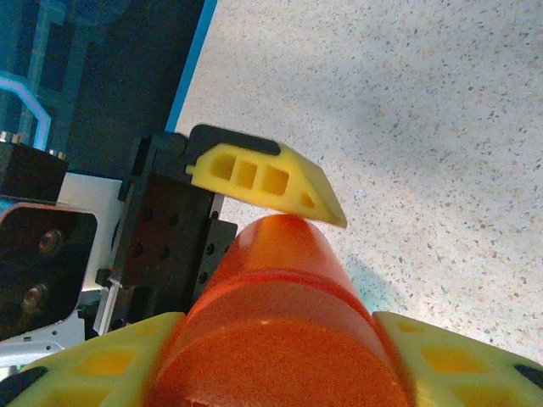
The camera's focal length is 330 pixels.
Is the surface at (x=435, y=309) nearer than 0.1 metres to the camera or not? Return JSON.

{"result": false}

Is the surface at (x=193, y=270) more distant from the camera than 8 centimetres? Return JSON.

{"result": true}

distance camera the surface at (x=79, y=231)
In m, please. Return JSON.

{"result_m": 0.113}

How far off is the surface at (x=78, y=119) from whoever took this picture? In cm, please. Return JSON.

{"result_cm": 62.6}

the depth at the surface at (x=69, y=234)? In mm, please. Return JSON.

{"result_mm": 109}

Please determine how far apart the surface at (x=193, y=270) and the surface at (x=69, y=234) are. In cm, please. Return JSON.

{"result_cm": 7.8}

